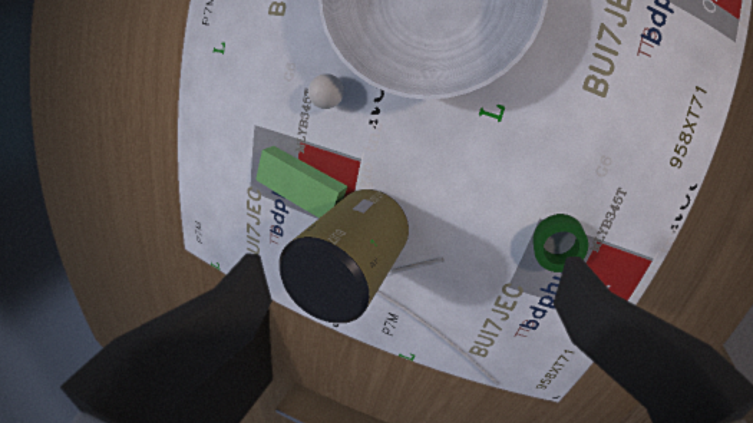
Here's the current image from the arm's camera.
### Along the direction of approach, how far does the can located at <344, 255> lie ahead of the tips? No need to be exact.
11 centimetres along the approach axis.

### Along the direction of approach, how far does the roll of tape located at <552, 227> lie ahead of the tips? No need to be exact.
16 centimetres along the approach axis.

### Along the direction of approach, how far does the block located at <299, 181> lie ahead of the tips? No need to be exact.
22 centimetres along the approach axis.

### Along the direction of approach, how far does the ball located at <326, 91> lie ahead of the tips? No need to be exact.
20 centimetres along the approach axis.

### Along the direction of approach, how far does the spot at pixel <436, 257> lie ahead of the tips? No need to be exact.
20 centimetres along the approach axis.

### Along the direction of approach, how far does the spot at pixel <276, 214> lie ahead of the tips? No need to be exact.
25 centimetres along the approach axis.

